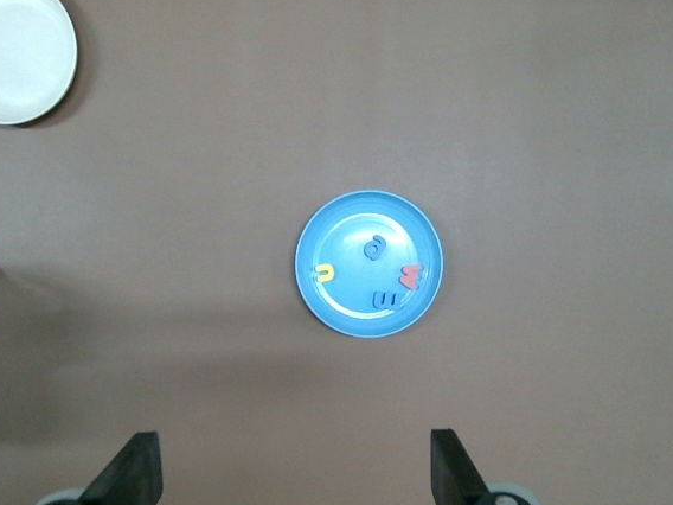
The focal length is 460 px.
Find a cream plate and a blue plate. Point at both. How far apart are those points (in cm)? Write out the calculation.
Cream plate: pixel (10, 43), depth ≈ 62.4 cm
Blue plate: pixel (367, 253), depth ≈ 63.0 cm
Gap across the image ≈ 56.9 cm
Depth gap = 63.0 − 62.4 = 0.6 cm
Distance = √(gap across the image² + depth gap²) = √(56.9² + 0.6²) = 56.9 cm
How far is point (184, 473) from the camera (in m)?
0.656
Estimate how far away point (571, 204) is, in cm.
62.7
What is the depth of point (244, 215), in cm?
63.8
